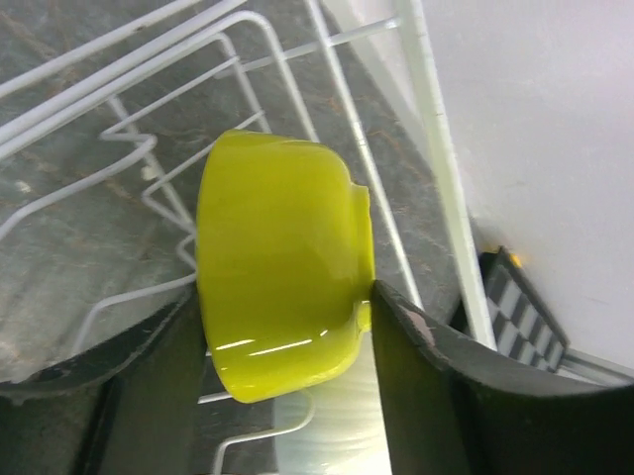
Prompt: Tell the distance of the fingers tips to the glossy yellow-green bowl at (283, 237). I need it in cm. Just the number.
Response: 3

